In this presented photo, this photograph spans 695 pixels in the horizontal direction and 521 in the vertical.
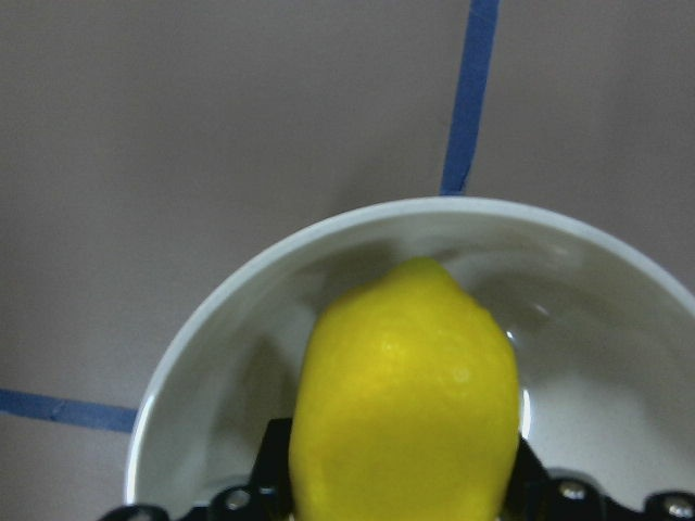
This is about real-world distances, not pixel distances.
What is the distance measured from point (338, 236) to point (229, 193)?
0.170 feet

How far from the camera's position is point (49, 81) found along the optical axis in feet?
0.602

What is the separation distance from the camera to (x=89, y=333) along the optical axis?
0.191 meters

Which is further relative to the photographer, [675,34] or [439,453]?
[675,34]

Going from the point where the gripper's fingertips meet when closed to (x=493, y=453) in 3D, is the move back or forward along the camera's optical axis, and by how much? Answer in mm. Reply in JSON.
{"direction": "back", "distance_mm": 37}

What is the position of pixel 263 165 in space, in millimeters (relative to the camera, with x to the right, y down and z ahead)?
(-31, -35, 181)

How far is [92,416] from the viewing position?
19.4 centimetres

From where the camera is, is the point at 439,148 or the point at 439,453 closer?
the point at 439,453

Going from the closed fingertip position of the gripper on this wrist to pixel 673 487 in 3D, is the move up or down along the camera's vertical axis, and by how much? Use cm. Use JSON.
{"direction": "down", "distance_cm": 2.3}

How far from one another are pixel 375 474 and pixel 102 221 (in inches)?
5.32

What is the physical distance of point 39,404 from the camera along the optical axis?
0.637 ft

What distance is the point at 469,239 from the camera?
0.167 meters

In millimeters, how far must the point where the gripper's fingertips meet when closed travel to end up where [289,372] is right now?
44

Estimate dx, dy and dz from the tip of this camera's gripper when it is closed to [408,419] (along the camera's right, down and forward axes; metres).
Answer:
(0.002, -0.020, -0.039)

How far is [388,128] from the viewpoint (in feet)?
0.582

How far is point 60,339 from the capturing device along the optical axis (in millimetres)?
192

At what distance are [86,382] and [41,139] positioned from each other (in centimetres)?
9.3

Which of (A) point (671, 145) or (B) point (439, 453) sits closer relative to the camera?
(B) point (439, 453)

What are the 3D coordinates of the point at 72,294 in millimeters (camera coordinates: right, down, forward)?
(-105, 12, 190)

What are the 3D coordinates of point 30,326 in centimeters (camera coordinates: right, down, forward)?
(-12.2, 2.5, 19.3)

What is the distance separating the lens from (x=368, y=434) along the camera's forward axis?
121 mm

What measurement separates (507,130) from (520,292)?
0.057 meters

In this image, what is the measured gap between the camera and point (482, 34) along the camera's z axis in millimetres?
172

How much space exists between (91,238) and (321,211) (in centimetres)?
8.7

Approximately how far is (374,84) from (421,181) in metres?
0.038
